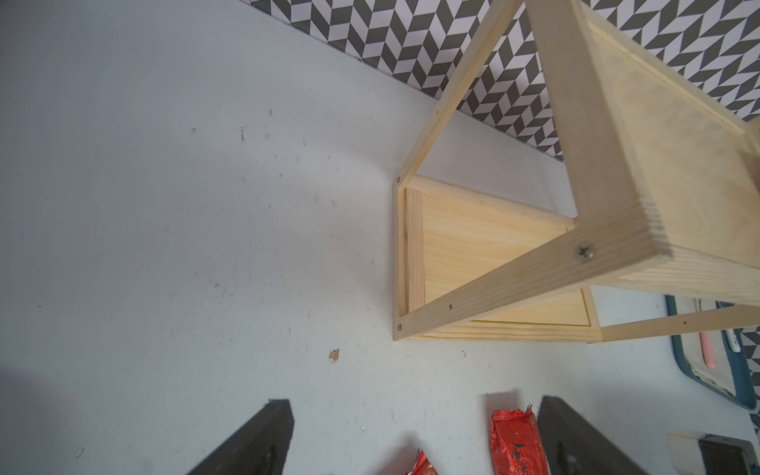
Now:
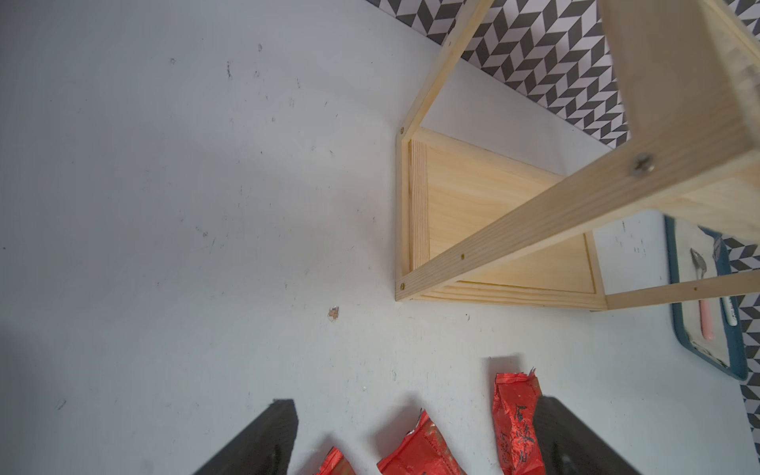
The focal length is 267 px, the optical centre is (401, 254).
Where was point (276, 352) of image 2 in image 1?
[279, 395]
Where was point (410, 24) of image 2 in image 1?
[405, 80]
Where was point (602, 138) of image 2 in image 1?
hidden
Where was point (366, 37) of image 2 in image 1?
[365, 95]
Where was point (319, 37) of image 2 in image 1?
[322, 99]
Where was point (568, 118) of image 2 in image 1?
[556, 155]
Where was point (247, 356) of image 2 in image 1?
[252, 400]
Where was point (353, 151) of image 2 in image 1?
[353, 199]
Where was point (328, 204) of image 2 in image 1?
[329, 250]
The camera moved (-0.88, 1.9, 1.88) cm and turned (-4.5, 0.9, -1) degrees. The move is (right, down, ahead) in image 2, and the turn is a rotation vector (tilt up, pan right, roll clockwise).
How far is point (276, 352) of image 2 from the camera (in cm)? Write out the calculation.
Same point in image 1: (279, 395)
Lens distortion: small, but non-square pixels can throw off triangulation
Depth ≈ 21.3 cm
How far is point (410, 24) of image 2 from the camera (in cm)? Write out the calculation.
Same point in image 1: (405, 80)
Lens distortion: small, but non-square pixels can throw off triangulation
Depth ≈ 37.5 cm
